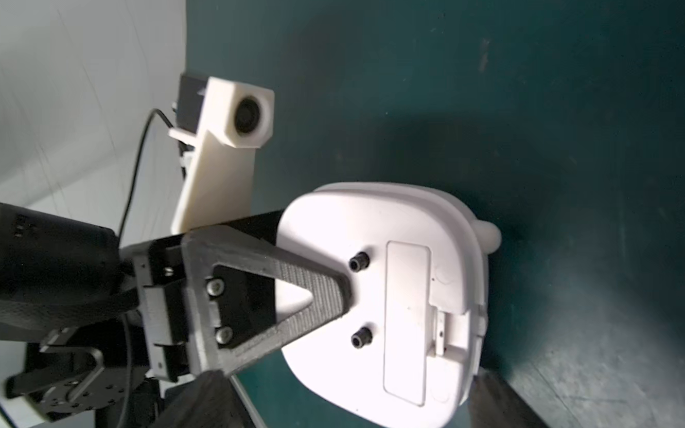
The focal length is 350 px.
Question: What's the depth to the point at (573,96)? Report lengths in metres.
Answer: 0.127 m

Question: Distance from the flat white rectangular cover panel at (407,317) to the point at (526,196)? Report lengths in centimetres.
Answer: 6.6 cm

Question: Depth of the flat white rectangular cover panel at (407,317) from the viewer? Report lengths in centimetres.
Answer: 12.9 cm

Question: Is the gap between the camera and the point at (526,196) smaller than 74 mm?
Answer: no

